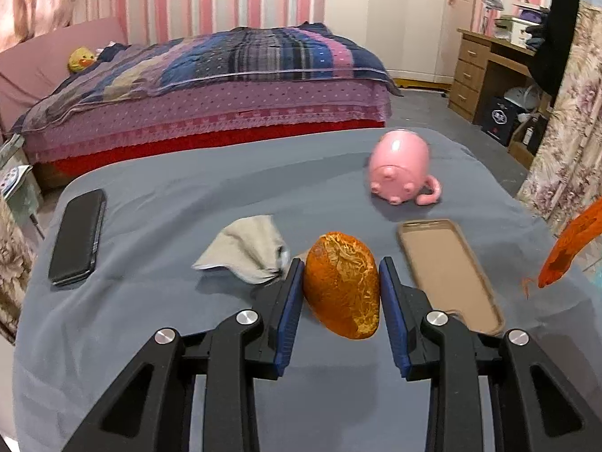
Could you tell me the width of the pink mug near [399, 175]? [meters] Approximately 0.07 m.
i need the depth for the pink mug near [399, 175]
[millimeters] 314 mm.
